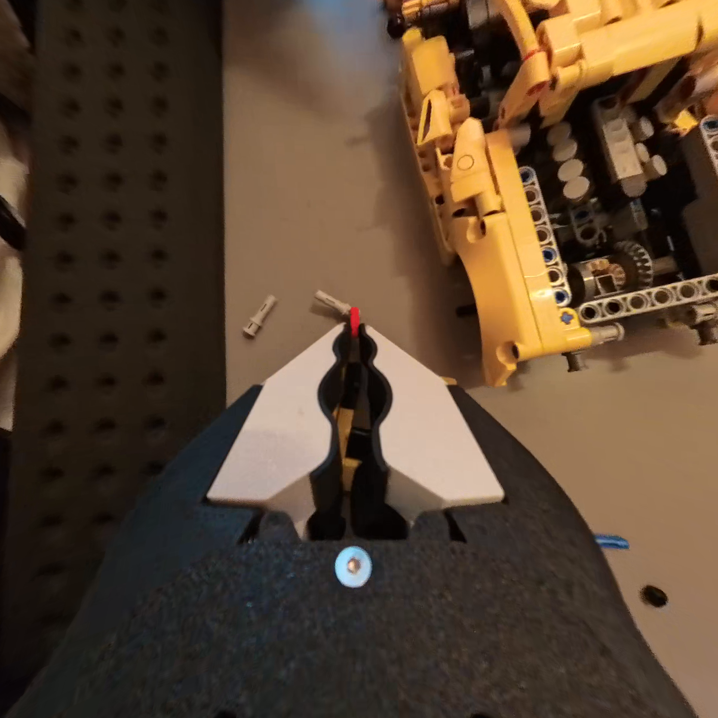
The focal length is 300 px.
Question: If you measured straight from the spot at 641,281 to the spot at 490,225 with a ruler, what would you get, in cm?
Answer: Roughly 6.8 cm.

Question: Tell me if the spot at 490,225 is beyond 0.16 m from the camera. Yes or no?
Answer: No.

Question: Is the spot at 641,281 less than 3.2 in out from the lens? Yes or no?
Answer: No.

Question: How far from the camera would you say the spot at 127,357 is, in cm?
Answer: Roughly 15.0 cm.

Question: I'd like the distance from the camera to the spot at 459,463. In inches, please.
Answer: Roughly 2.8 in.

